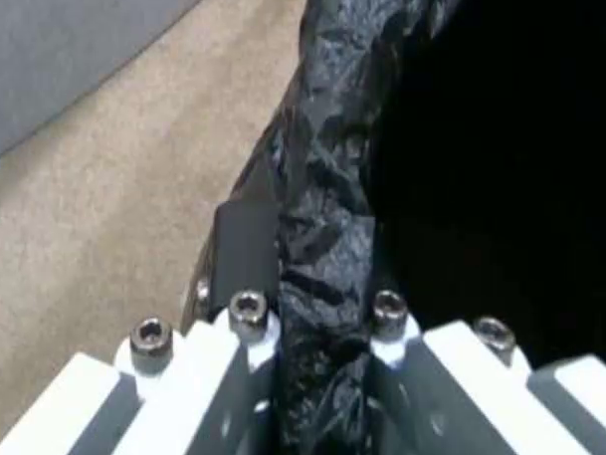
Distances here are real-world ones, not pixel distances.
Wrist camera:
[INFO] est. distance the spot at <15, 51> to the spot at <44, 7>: 0.049m
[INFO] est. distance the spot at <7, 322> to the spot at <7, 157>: 0.174m
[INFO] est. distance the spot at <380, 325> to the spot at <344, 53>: 0.046m
